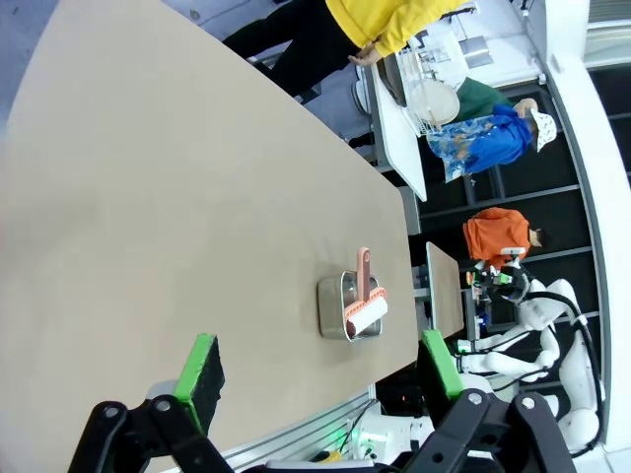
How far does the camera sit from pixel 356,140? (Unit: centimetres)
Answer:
344.4 centimetres.
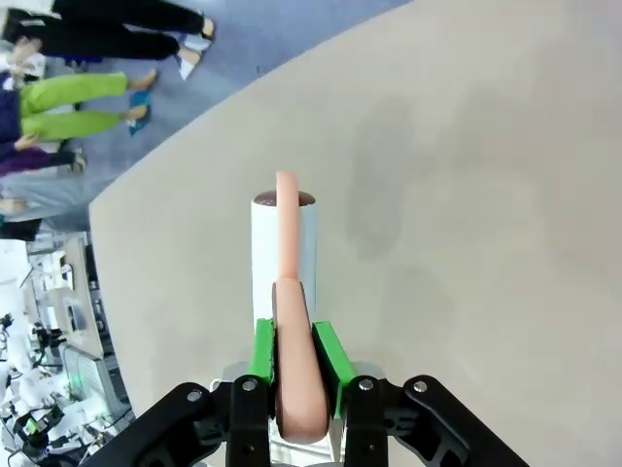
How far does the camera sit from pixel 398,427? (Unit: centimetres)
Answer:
9.9 centimetres.
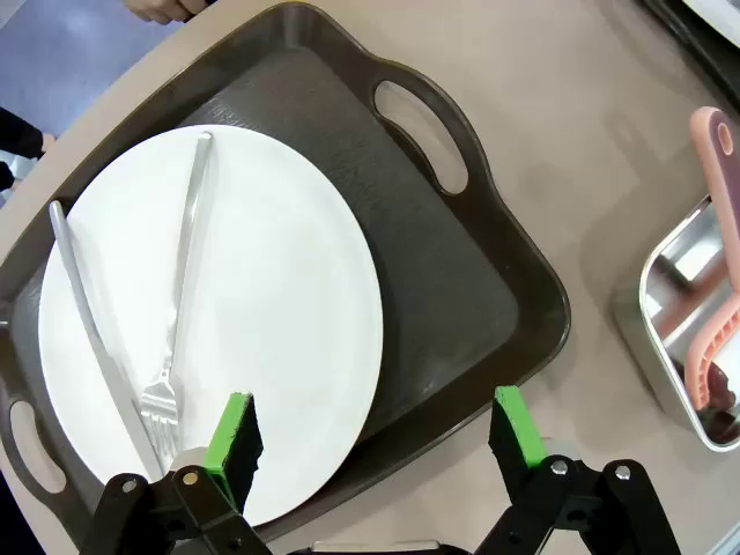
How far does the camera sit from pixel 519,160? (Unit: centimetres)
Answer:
24.4 centimetres.
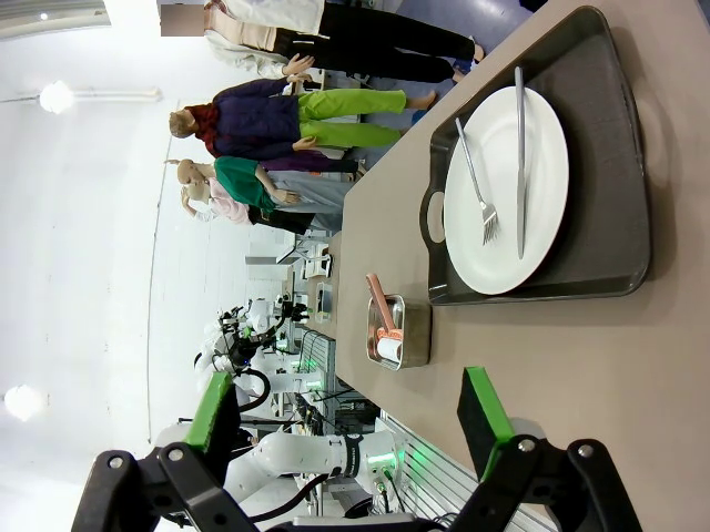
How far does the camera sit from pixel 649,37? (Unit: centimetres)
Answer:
25.5 centimetres.
